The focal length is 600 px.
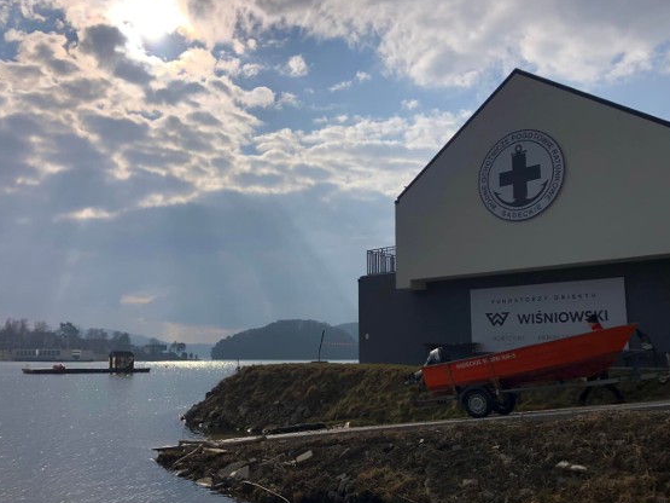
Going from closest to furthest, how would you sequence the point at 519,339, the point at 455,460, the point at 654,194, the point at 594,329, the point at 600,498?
1. the point at 600,498
2. the point at 455,460
3. the point at 594,329
4. the point at 654,194
5. the point at 519,339

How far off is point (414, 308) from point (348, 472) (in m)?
14.6

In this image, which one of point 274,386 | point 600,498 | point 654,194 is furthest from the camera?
point 274,386

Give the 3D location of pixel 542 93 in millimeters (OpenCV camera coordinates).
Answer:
(8072, -6120, 23527)

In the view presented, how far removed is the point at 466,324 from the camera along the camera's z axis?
26202 mm

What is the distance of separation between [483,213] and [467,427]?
12386 mm

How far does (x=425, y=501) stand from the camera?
1208cm

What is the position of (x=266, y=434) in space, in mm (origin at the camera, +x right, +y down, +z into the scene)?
(-2426, 6449, 20809)

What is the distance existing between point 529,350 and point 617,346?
2089 mm

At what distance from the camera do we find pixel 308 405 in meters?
27.6

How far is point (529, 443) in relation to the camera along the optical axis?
1254 cm

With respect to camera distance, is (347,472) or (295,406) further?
(295,406)

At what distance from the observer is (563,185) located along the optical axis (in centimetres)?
2250

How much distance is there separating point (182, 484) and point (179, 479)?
70 centimetres

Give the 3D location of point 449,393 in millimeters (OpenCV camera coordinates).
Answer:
(3320, 4115, 17260)

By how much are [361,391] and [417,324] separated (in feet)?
14.8

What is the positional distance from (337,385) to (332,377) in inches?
33.3

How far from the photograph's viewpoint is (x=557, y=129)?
22923mm

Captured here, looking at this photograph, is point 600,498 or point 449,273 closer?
point 600,498

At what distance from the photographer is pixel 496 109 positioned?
25053mm

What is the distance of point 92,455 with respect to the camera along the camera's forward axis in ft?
74.6

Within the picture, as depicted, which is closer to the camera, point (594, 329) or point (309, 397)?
point (594, 329)

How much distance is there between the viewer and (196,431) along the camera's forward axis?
30.4m
